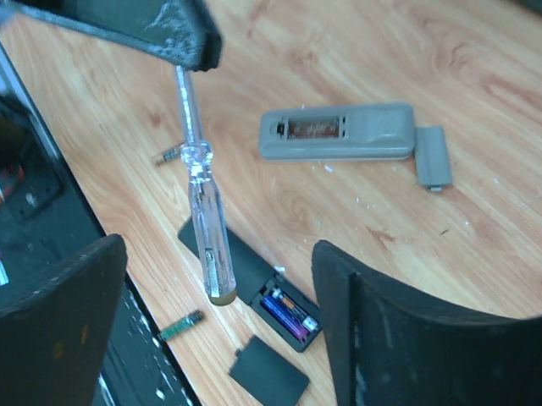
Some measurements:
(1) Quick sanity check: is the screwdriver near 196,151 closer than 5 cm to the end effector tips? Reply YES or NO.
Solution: YES
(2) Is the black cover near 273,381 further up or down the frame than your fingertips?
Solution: down
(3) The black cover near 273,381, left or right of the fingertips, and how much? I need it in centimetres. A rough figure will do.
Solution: 4 cm to the right
